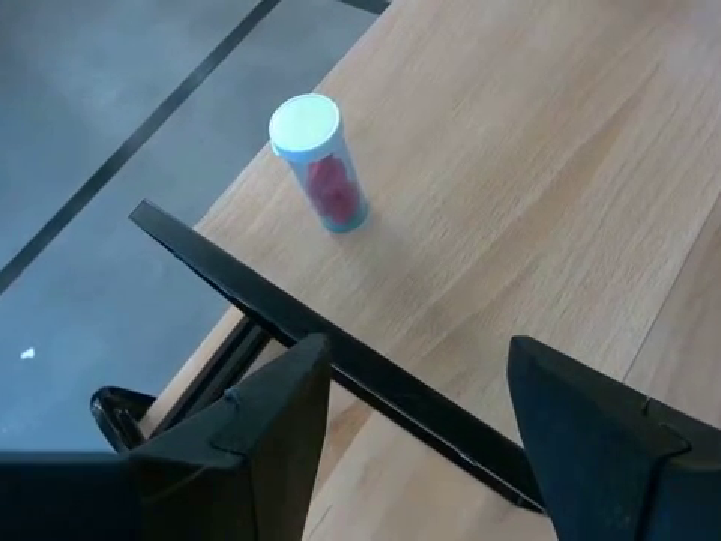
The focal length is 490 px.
Between the point at (699, 403) and the point at (627, 136), how far is it? [meters]
0.187
does the camera sit more than 0.39 m from the point at (627, 136)
True or false?
False
What depth does the camera see the point at (29, 151) at? [meters]
1.778
